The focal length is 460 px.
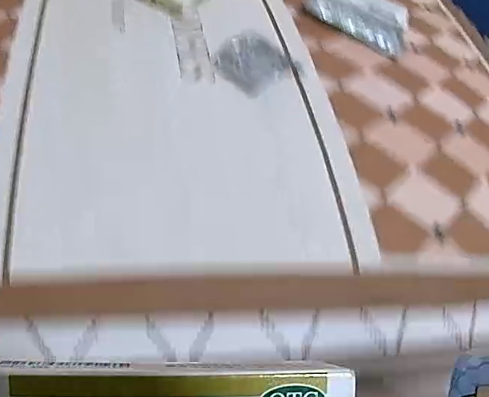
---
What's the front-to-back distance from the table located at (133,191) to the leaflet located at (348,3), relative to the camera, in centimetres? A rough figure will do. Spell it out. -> Twenty centimetres.
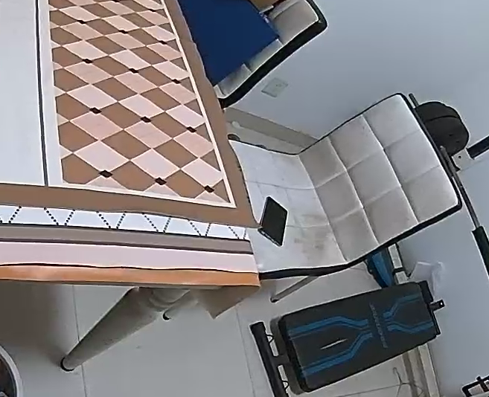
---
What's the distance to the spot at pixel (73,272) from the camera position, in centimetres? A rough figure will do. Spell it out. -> Forty-seven centimetres.
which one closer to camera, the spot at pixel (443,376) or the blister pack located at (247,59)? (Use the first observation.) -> The spot at pixel (443,376).
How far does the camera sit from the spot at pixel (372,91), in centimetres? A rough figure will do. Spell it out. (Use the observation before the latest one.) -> Forty centimetres.
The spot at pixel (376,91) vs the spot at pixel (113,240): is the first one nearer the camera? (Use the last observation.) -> No.
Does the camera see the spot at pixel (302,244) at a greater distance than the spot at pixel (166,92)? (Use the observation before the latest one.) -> No.
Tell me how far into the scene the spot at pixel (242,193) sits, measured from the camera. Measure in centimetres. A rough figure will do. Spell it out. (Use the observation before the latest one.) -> Thirty centimetres.
